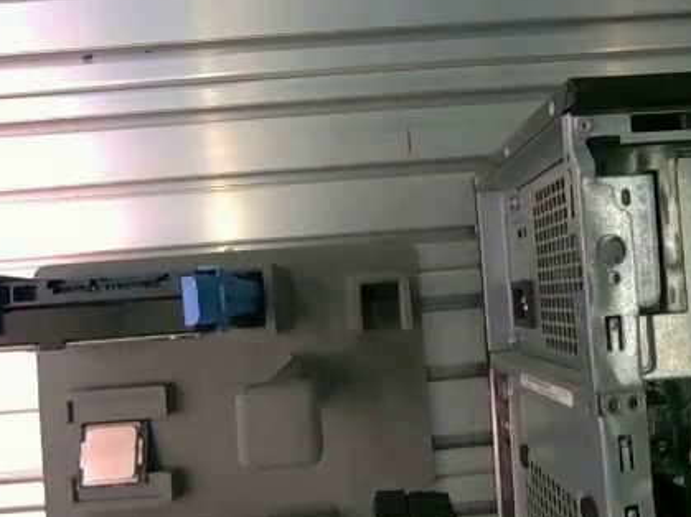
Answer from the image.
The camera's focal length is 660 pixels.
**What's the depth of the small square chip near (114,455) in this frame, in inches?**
14.0 inches.

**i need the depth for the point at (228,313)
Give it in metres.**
0.250 metres.

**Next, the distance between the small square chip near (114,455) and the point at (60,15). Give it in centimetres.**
25.6 centimetres.

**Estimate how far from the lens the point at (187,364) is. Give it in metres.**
0.368 metres.

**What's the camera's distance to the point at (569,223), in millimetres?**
217 millimetres.

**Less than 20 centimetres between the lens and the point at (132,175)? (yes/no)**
No.

